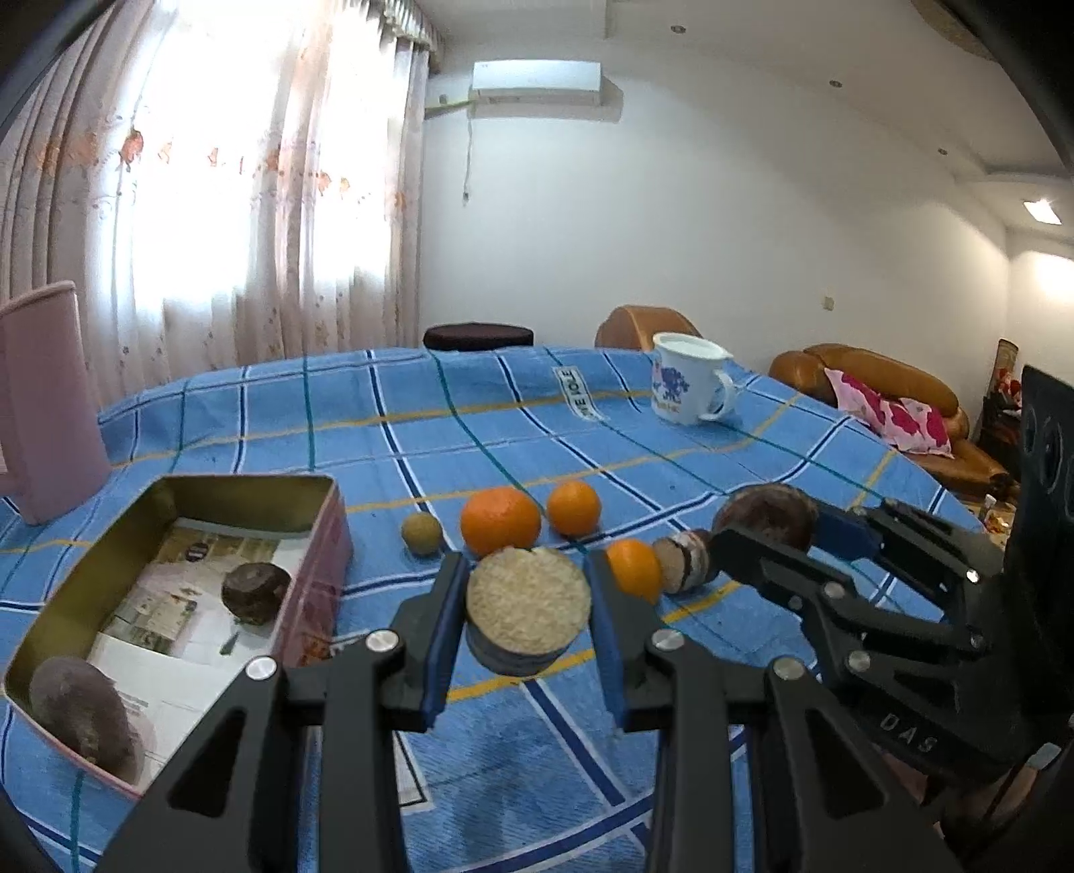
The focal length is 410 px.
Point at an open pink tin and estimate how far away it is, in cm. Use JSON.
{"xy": [329, 538], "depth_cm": 18.8}
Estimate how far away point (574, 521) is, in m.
0.255
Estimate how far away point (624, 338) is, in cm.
156.3
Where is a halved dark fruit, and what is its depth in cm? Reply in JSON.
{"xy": [529, 608], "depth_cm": 10.0}
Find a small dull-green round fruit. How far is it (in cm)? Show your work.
Location: (421, 534)
Edges: (416, 511), (428, 558)
Apparent size = √((428 - 416)² + (558 - 511)²) = 49 px
Real size ≈ 2.8 cm
Distance = focal length · real size / apparent size = 410 · 2.8 / 49 = 23.4 cm
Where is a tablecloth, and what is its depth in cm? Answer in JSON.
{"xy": [470, 430], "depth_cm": 40.7}
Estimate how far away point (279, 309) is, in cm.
120.7
